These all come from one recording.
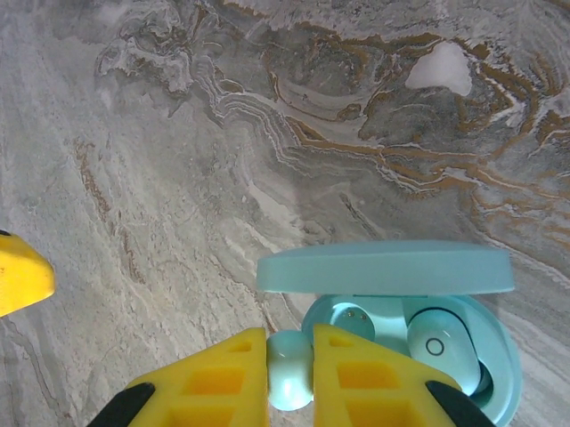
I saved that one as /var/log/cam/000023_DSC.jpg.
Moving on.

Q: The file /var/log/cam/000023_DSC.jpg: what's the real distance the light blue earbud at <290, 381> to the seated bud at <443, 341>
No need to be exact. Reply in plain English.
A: Around 0.04 m.
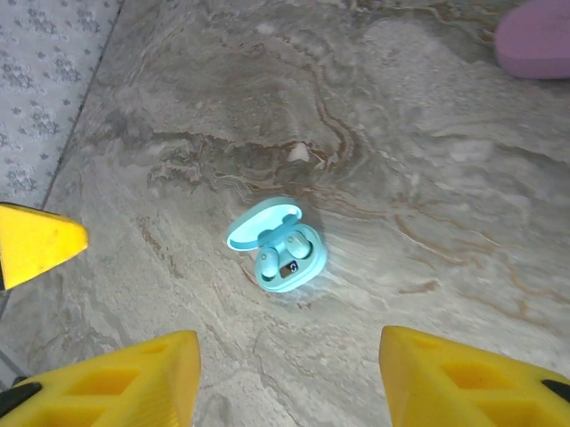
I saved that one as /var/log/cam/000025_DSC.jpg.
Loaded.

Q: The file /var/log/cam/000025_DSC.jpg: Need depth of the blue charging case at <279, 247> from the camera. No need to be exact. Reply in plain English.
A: Its depth is about 0.26 m.
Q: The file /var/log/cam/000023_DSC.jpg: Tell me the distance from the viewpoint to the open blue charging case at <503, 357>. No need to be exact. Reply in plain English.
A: That's 0.08 m.
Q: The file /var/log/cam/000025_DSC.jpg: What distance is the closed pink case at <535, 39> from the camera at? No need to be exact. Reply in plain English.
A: 0.19 m.
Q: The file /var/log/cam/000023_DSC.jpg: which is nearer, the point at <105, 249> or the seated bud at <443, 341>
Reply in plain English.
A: The seated bud at <443, 341>, it seems.
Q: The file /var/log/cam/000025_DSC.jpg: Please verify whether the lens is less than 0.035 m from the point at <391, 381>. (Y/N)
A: N.
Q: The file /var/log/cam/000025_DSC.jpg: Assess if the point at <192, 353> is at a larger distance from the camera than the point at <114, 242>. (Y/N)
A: N.
